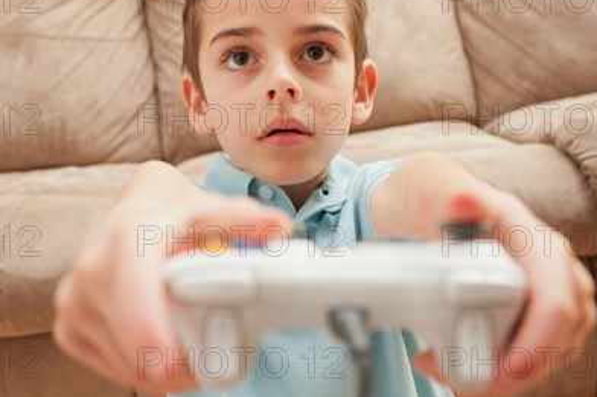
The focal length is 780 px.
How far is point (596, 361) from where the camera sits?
1289 millimetres

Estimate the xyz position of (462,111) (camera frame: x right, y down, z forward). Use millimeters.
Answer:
(385, -204, 1844)

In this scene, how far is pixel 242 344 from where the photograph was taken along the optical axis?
358 millimetres

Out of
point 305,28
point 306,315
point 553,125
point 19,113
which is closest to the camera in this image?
point 306,315

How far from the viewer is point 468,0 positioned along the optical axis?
1923mm

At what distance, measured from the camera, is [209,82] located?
755 mm

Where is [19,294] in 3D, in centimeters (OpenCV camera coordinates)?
(-40, 14, 113)

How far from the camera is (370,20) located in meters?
1.78

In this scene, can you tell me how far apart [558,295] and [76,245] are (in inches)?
35.3

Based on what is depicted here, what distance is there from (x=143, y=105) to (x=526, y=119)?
2.82 ft

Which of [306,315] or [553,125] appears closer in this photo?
[306,315]

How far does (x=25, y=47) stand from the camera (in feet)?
5.74

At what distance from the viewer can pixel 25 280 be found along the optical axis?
3.70ft

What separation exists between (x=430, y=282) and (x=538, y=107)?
1.45m

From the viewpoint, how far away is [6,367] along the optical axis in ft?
4.00

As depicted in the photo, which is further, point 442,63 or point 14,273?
point 442,63

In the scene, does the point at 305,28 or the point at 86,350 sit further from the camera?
the point at 305,28

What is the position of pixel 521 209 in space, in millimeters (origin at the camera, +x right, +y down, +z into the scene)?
(124, 6, 441)

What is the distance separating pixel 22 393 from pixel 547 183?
2.87ft

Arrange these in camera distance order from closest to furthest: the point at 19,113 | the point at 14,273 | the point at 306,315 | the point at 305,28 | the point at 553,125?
the point at 306,315 → the point at 305,28 → the point at 14,273 → the point at 553,125 → the point at 19,113

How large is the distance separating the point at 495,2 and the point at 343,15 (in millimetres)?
1217

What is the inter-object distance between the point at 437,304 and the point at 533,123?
4.17 ft

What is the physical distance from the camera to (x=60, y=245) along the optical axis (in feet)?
3.78
